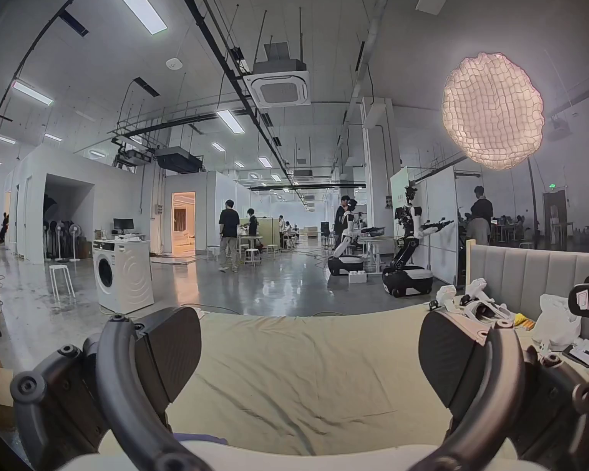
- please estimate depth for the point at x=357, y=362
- 728 mm
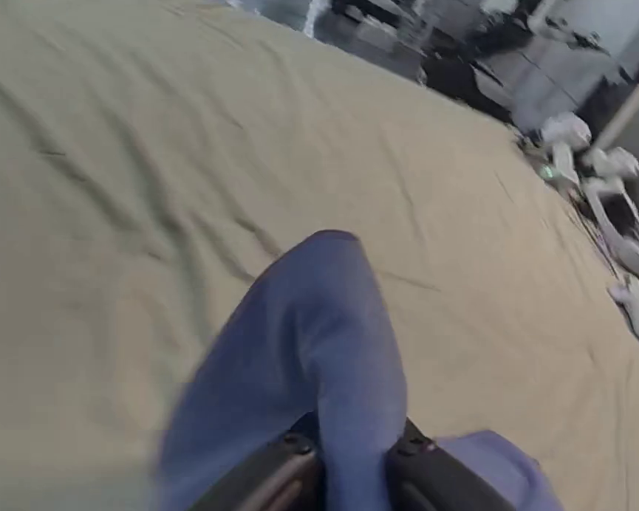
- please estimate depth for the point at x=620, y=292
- 631 mm
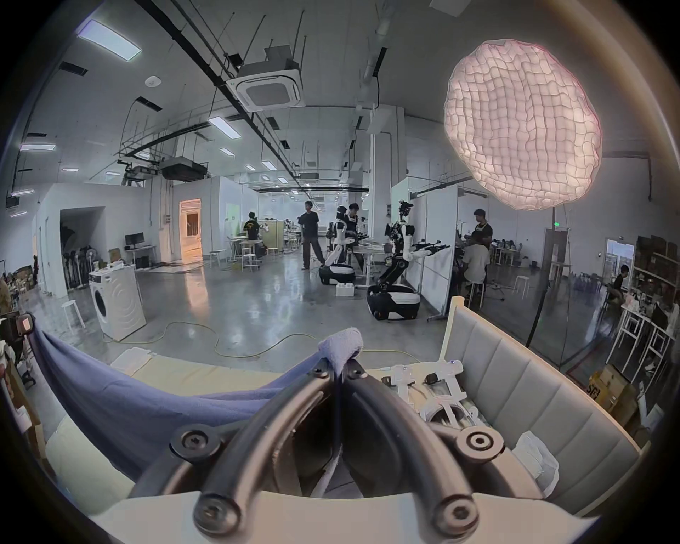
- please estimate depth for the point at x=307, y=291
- 3638 mm
